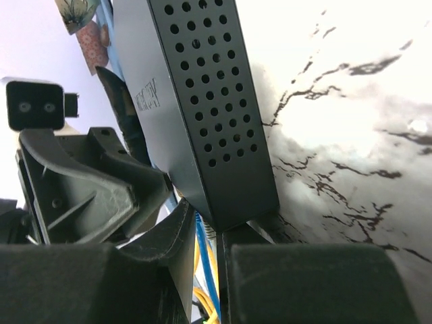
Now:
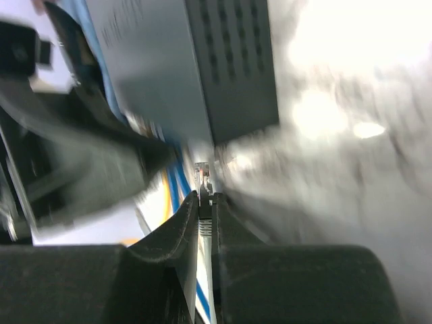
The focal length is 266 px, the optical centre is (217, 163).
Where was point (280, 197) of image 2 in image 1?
hidden
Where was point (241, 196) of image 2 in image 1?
hidden
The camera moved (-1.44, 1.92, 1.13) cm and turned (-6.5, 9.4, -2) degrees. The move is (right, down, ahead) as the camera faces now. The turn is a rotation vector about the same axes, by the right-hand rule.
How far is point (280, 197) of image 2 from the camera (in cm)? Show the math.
In image 1: hidden, so can't triangulate
Depth by eye ≈ 10.2 cm
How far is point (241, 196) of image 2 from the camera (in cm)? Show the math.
In image 1: hidden, so can't triangulate
Depth by eye ≈ 13.1 cm
